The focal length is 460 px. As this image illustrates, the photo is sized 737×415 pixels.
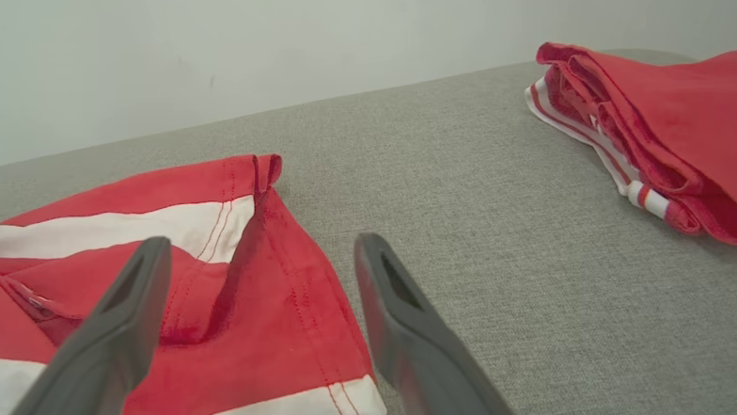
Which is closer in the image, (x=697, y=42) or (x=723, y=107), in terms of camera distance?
(x=723, y=107)

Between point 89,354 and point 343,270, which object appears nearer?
point 89,354

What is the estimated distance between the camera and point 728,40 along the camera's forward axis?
0.688 meters

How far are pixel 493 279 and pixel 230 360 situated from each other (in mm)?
125

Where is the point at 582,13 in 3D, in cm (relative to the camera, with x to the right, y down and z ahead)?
(26.2, -24.1, 64.2)

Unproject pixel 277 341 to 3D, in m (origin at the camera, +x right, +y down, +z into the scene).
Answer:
(-0.037, 0.056, 0.186)

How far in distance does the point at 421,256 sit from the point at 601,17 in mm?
551

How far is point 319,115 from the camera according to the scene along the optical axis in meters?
0.425

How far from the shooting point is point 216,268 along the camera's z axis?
204 millimetres

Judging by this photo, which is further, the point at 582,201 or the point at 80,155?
the point at 80,155

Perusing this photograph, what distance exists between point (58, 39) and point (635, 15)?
0.737 metres

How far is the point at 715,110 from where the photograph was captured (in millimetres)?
270

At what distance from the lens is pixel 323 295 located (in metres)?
0.208

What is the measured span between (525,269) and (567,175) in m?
0.088

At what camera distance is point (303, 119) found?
1.383 ft

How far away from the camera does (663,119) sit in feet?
0.866

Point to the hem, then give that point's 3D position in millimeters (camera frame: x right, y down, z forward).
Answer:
(314, 279), at (-25, 34, 216)

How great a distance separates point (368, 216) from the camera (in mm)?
269
